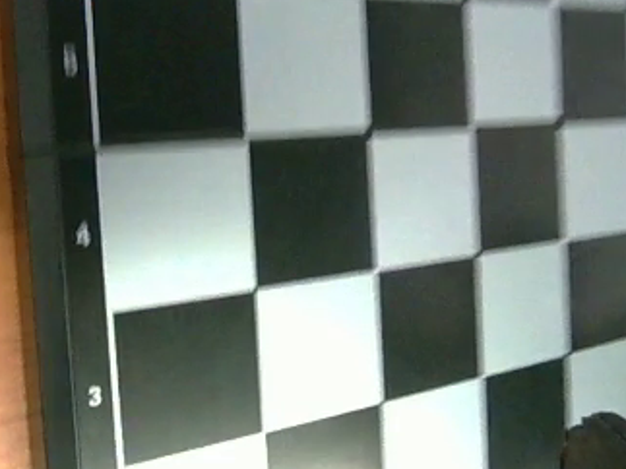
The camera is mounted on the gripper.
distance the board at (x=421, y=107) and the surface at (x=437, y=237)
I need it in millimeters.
Close to 32 mm.
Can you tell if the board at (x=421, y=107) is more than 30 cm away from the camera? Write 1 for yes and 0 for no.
0
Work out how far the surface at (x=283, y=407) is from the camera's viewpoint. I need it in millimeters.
170 mm from the camera.
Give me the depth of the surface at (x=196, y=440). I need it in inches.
The depth is 6.3 in.
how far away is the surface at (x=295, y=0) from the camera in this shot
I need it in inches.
It's about 6.4 in away.
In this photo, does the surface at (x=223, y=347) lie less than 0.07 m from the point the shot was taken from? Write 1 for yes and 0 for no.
0
